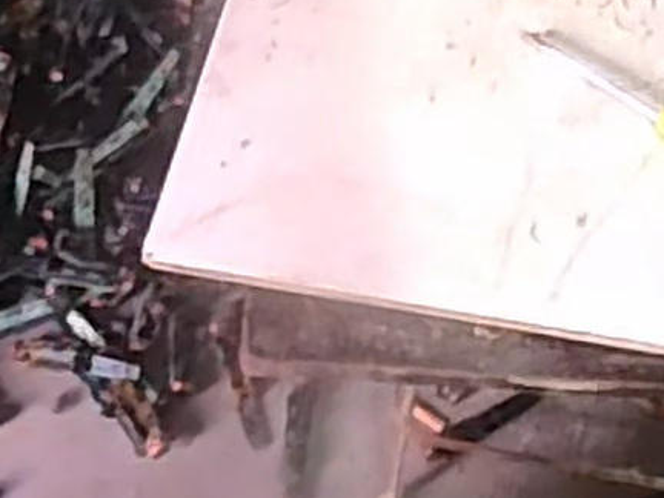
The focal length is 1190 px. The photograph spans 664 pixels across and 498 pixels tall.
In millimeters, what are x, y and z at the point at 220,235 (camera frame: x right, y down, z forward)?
(-44, -5, 486)

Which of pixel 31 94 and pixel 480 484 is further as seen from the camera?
pixel 31 94

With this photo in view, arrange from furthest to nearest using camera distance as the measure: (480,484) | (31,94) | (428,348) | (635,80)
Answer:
(31,94), (480,484), (635,80), (428,348)

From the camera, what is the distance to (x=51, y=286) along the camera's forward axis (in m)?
0.934

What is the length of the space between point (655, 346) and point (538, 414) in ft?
1.460

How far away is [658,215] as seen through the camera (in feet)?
1.623

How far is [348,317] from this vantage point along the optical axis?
1.583ft

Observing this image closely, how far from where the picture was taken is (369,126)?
51.5cm

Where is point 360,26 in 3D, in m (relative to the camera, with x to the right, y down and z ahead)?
(0.013, -0.101, 0.541)

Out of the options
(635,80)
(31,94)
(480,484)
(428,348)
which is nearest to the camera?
(428,348)

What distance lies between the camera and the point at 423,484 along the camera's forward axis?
34.89 inches

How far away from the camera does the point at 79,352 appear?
0.921 metres

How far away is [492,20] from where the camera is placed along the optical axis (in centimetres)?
54.2

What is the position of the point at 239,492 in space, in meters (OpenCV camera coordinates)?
(-0.066, 0.175, 0.885)

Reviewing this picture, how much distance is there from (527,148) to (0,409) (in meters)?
0.545

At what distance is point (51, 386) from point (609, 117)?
0.545 metres

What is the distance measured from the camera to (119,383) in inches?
35.83

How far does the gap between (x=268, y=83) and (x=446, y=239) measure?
0.107m

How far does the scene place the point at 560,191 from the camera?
498 mm

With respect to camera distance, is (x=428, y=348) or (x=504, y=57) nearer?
(x=428, y=348)

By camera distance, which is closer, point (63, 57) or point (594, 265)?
point (594, 265)

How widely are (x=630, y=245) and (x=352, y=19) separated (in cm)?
16.4

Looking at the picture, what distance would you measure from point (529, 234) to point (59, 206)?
53.7 cm
